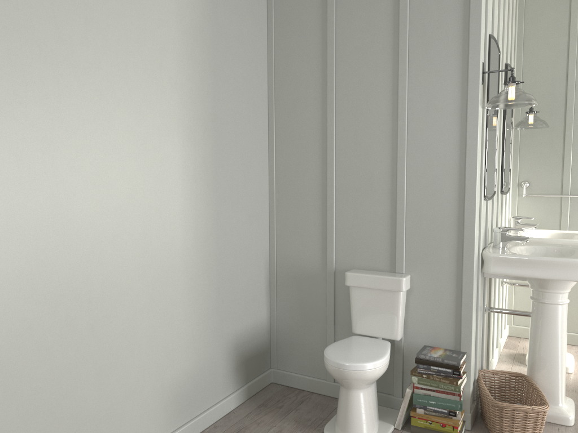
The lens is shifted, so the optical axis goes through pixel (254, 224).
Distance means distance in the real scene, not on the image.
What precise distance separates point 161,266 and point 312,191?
1.07 metres

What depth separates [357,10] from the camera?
2.68 metres

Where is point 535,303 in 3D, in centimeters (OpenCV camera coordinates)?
(151, 42, 267)

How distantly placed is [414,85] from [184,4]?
1.21 meters

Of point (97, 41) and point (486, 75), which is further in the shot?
point (486, 75)

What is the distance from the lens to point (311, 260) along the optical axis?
2.96 metres

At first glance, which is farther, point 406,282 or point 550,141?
point 550,141

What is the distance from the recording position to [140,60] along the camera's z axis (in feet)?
6.96

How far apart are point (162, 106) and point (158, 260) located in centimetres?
70

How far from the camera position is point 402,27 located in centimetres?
255

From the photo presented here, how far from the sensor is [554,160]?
3.76 metres

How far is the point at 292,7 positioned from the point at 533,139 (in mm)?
2220

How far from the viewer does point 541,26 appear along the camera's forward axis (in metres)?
3.73

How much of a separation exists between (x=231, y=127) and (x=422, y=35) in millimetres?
1081

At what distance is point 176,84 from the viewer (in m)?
2.32

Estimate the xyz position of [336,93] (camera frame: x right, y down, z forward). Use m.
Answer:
(0.46, -0.73, 2.79)

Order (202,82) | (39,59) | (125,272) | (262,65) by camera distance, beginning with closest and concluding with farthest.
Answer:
(39,59)
(125,272)
(202,82)
(262,65)

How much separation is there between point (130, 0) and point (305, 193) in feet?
4.62

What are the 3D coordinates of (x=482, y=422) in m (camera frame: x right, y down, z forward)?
(1.21, 1.05, 2.64)

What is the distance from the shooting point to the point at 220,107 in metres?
2.61

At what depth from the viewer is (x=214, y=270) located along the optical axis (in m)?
2.63

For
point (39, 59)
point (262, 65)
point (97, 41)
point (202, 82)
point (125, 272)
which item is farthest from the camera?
point (262, 65)

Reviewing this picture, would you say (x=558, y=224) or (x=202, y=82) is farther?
(x=558, y=224)
